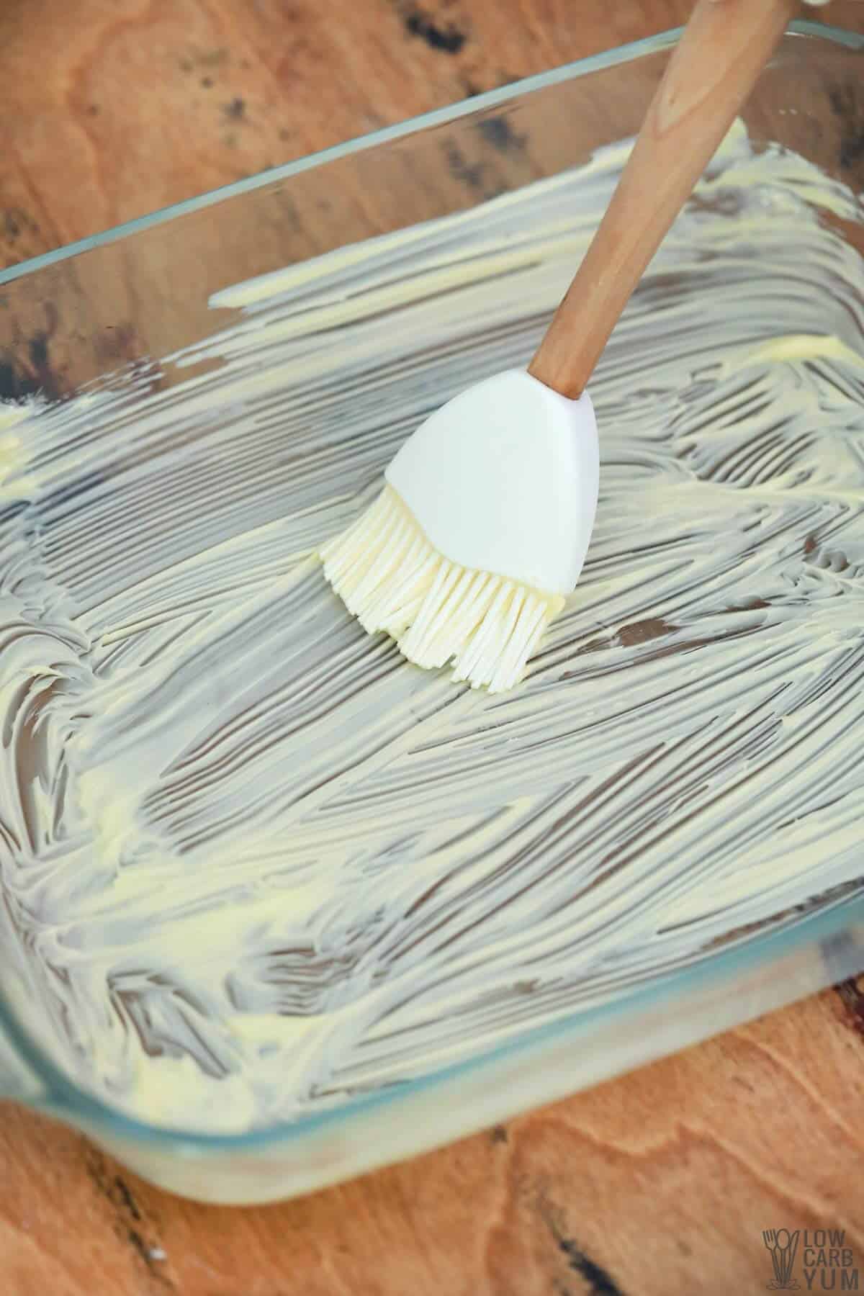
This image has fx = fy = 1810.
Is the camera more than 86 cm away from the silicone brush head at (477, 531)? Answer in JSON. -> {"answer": false}
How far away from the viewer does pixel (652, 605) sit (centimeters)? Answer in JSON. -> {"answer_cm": 43.4}
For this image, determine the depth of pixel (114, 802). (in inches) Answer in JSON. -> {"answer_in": 16.1}
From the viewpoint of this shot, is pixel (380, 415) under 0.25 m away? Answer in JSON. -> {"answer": false}
